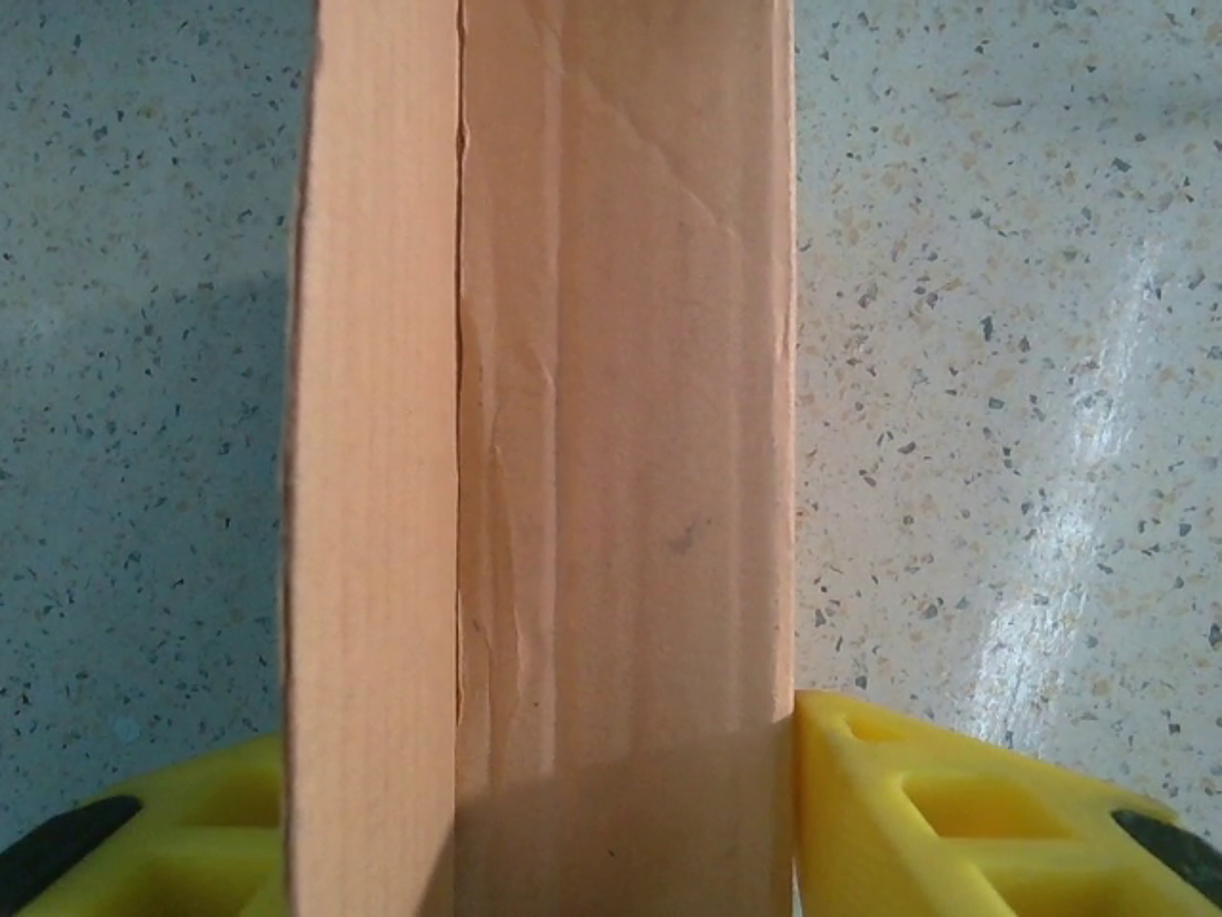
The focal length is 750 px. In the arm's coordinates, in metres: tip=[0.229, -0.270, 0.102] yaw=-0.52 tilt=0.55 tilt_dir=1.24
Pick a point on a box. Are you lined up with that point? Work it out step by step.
Box: pixel (541, 434)
Spot straight below the gripper: (621, 730)
Gap right in the image ≈ -0.007 m
Gap up in the image ≈ 0.036 m
Image right, in the arm's axes = (cos(yaw), sin(yaw)) = (cos(-0.52), sin(-0.52)) = (0.868, -0.497)
Image up, in the arm's axes = (-sin(yaw), cos(yaw)) = (0.497, 0.868)
Move = gap right × image right + gap up × image up = -0.007 × (0.868, -0.497) + 0.036 × (0.497, 0.868) = (0.012, 0.035) m
New position = tip + move = (0.229, -0.270) + (0.012, 0.035) = (0.241, -0.235) m
Distance to move = √(0.012² + 0.035²) = 0.037 m
Lined up (within 0.02 m)? 0.037 ≥ 0.02, so no
